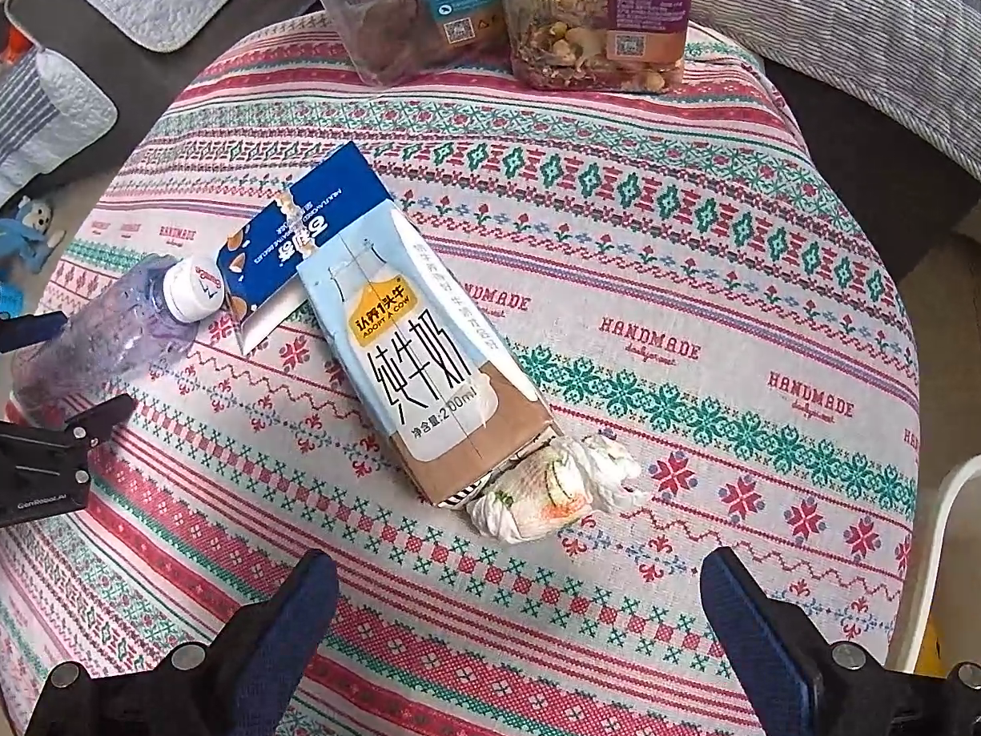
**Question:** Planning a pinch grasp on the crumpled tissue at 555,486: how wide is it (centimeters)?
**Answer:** about 2.6 cm

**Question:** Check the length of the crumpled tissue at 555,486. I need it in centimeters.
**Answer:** about 6.1 cm

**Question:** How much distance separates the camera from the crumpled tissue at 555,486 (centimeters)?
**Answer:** about 15.0 cm

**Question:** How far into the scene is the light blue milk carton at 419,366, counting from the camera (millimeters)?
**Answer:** about 164 mm

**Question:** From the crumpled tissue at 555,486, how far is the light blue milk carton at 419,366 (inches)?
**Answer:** about 2.4 in

